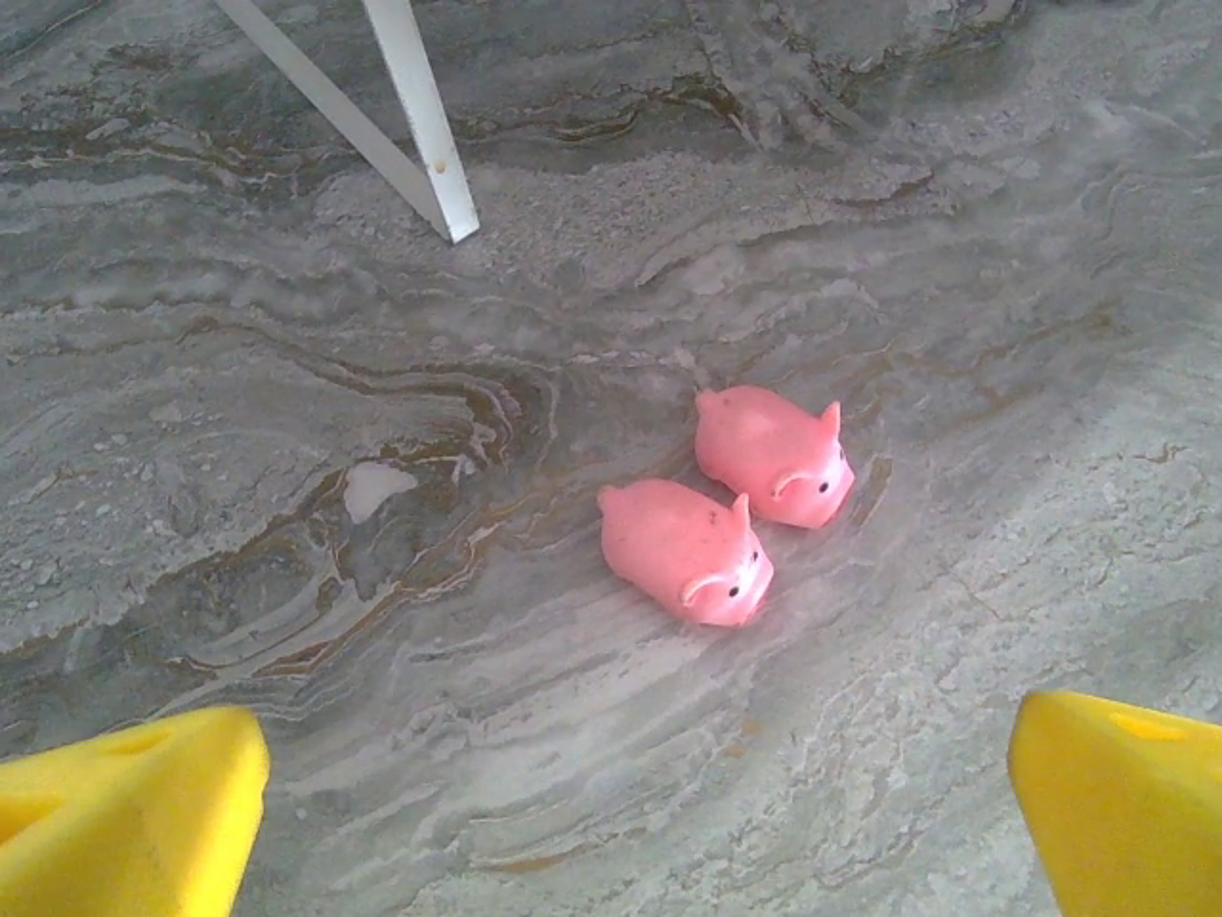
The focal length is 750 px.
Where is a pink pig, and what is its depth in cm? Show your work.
Position in the image: (684, 549)
Opposite edges: (602, 536), (772, 569)
Apparent size = sqrt((772 - 602)^2 + (569 - 536)^2) = 173 px
Real size ≈ 4.5 cm
Depth = focal length * real size / apparent size = 750 * 4.5 / 173 = 19.5 cm
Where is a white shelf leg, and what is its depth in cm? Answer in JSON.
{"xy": [440, 191], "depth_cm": 24.0}
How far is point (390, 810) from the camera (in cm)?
18.7
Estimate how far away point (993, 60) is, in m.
0.301
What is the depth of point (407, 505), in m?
0.223
